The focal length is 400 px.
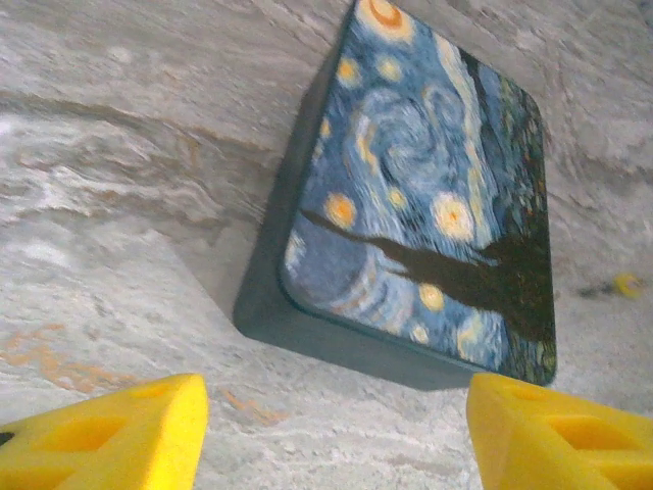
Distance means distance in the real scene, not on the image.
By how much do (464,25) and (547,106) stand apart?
115mm

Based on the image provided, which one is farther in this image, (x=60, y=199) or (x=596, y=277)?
(x=596, y=277)

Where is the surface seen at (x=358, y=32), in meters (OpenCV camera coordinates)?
(0.013, -0.100, 0.186)

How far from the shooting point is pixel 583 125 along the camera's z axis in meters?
0.415

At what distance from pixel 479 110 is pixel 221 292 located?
160 mm

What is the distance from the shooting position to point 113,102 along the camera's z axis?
0.663 feet

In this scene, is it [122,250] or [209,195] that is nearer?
[122,250]

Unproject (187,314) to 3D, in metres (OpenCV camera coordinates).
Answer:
(-0.066, 0.032, 0.182)

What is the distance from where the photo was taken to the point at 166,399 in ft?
0.250

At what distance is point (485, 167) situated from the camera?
19.2 cm

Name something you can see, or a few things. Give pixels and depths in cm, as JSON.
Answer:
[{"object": "box", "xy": [429, 204], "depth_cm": 16.7}]

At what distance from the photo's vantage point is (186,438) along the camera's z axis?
83 millimetres

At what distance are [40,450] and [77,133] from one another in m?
0.172

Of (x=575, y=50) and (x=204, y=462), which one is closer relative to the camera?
(x=204, y=462)

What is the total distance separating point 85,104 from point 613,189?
0.451 m

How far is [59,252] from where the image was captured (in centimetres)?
16.9

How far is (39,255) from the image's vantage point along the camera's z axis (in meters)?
0.165

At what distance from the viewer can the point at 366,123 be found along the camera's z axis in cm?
16.7
